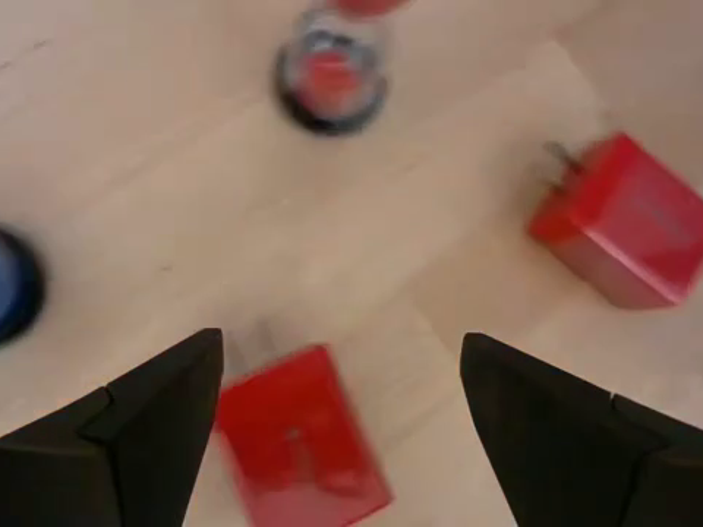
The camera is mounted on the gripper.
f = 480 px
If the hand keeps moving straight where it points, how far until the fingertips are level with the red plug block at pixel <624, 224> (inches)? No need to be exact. Around 3 in.
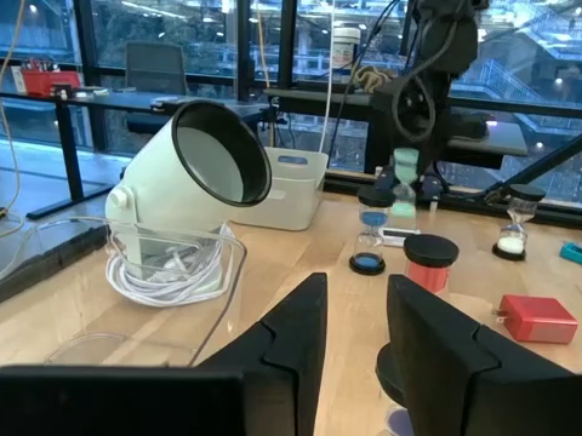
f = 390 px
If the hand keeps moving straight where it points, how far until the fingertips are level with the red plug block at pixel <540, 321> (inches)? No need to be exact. Around 9 in.
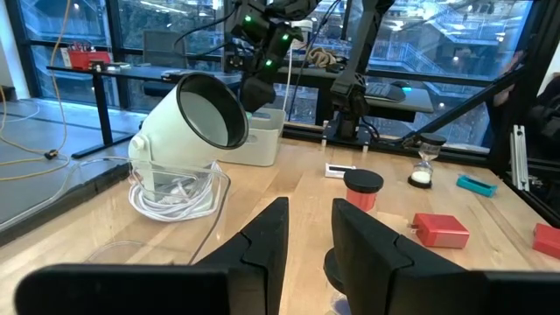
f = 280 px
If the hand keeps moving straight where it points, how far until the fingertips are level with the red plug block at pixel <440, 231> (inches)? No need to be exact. Around 9 in.
